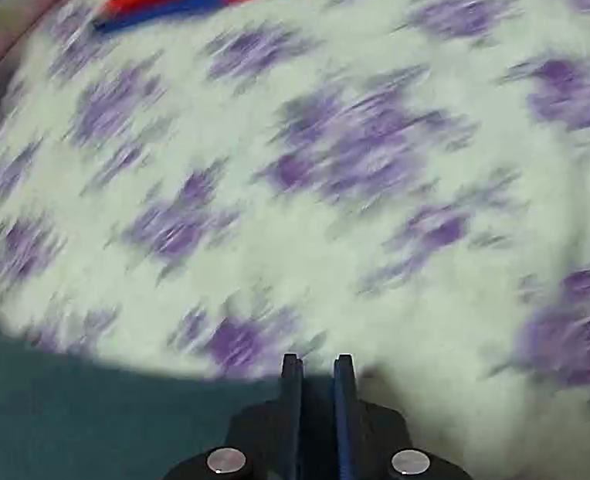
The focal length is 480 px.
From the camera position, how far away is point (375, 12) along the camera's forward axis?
0.748 feet

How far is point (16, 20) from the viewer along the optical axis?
13.18 inches

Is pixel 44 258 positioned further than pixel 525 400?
Yes

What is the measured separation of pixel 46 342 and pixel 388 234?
0.16 m

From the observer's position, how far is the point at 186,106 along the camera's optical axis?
238 mm

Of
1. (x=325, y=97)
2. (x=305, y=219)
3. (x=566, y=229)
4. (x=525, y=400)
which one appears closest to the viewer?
(x=525, y=400)

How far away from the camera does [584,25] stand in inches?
7.11

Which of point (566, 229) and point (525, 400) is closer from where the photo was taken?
point (525, 400)

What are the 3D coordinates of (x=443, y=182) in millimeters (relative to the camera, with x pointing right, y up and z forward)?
(53, 21, 166)

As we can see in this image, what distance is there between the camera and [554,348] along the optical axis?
0.13 m

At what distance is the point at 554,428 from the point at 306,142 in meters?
0.14

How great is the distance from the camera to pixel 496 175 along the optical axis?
160 millimetres

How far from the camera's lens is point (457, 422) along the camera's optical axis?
12.6 cm

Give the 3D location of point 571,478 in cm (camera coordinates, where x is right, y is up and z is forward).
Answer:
(7.7, -6.7, 10.6)

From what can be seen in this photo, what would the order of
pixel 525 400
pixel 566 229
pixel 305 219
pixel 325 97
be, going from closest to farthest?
pixel 525 400, pixel 566 229, pixel 305 219, pixel 325 97

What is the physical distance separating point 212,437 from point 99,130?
19.5 centimetres

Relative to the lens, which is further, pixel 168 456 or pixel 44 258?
pixel 44 258

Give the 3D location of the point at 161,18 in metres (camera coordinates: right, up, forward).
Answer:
(-0.096, 0.155, 0.302)

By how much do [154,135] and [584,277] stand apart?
0.21m

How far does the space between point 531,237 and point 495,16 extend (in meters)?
0.12

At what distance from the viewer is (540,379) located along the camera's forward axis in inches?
4.84

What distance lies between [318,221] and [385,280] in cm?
3.5

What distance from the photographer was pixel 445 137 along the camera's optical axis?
175 millimetres
